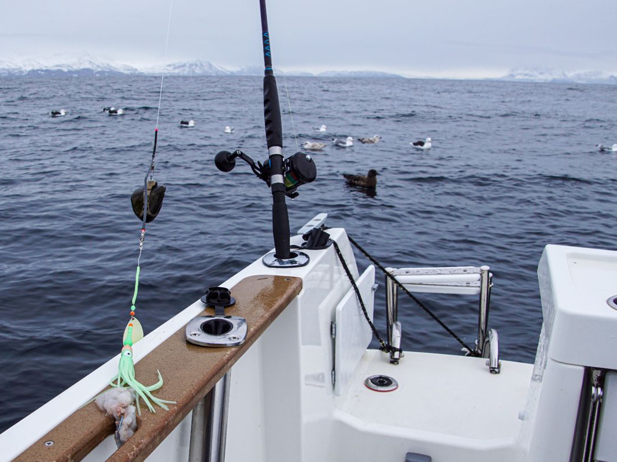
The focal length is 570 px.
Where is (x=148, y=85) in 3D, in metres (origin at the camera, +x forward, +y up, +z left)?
(69.39, 17.73, 19.52)

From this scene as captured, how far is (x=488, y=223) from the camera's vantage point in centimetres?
1194

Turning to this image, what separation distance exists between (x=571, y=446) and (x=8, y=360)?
557 cm

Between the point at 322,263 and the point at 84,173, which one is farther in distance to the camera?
the point at 84,173

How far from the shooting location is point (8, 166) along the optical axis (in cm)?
1655

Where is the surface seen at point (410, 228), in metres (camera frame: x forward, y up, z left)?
(11.45, 0.04, -2.05)

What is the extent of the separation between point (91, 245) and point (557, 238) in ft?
28.1

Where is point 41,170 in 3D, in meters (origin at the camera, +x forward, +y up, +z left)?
(15.87, 1.70, 7.44)

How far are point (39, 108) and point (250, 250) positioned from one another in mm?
31045

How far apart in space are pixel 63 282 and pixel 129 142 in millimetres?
15064

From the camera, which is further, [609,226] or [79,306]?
[609,226]

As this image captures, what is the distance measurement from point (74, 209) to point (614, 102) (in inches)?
2546

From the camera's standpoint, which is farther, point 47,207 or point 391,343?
point 47,207

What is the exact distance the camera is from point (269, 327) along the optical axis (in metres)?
2.45

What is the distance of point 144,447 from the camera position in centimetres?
128

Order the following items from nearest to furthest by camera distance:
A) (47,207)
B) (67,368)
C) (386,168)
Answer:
1. (67,368)
2. (47,207)
3. (386,168)

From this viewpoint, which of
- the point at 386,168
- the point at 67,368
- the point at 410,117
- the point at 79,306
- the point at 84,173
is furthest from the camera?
the point at 410,117

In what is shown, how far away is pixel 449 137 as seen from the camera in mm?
27804

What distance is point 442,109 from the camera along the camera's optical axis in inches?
1770

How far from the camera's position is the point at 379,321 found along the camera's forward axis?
23.1 feet

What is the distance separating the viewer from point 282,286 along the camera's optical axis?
232 centimetres

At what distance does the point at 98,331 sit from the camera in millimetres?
6428

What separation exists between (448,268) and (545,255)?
52.6 inches
